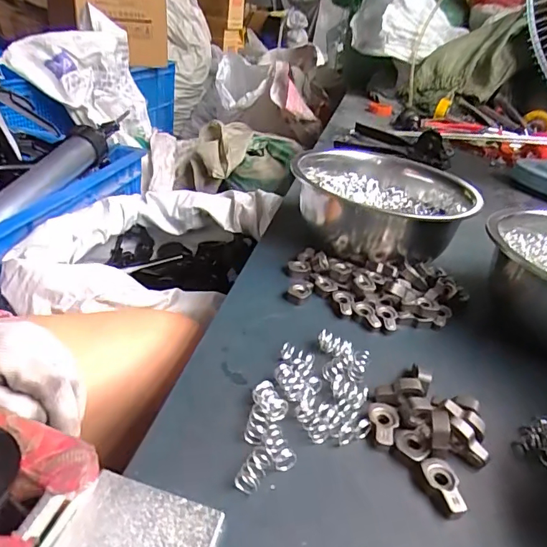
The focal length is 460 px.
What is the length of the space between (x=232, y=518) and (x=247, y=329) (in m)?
0.14

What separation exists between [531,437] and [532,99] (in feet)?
3.13

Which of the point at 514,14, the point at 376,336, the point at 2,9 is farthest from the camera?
the point at 2,9

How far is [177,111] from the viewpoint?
2.30 m

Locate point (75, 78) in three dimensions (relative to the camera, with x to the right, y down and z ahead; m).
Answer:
(-0.613, -0.605, 1.428)

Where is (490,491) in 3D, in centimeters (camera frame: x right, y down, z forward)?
(11.5, 11.5, 24.4)

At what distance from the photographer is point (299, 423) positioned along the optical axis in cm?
27.0

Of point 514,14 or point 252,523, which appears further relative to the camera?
point 514,14

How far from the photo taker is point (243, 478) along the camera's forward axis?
228 mm

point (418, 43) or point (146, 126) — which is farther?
point (146, 126)

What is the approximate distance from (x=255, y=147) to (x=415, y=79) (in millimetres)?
490

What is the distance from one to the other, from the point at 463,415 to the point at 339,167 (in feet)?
1.07

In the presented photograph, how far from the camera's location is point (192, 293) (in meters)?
0.51

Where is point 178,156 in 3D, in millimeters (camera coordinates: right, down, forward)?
(-312, -384, 1513)

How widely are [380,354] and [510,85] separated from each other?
96.5cm

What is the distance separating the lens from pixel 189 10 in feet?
6.95

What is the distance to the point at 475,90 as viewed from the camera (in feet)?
3.50

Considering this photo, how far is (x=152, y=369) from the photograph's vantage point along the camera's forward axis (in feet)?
1.22

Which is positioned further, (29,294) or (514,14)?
(514,14)

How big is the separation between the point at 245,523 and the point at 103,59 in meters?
1.48

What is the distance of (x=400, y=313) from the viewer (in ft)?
1.21

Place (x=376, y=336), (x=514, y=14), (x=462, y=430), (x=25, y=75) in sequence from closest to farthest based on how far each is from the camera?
(x=462, y=430) < (x=376, y=336) < (x=514, y=14) < (x=25, y=75)

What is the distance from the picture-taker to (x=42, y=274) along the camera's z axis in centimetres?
49.7
